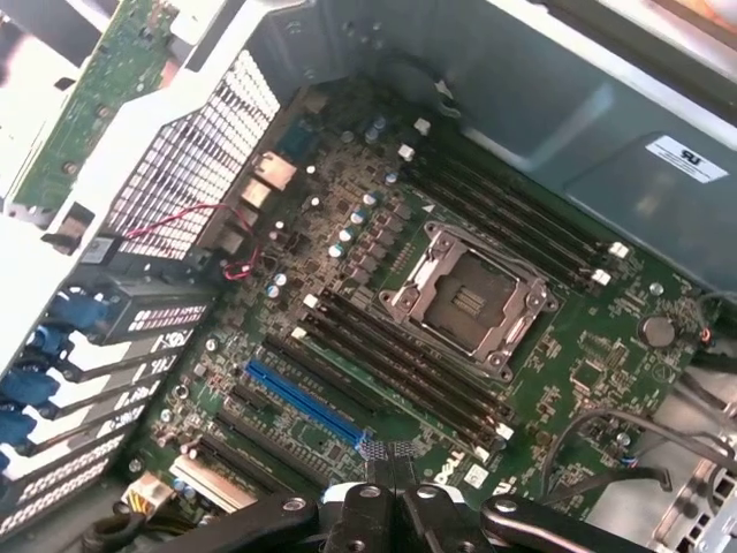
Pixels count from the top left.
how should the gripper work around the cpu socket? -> Keep the jaws off the centre of the socket and only touch its metal frame, gently.
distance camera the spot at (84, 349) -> The camera is 20.7 centimeters from the spot at (84, 349).
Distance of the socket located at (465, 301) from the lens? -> Depth: 30.3 centimeters.
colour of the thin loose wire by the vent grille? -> red
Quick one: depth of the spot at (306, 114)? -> 30.8 centimeters.
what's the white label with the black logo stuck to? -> the inside of the metal case wall
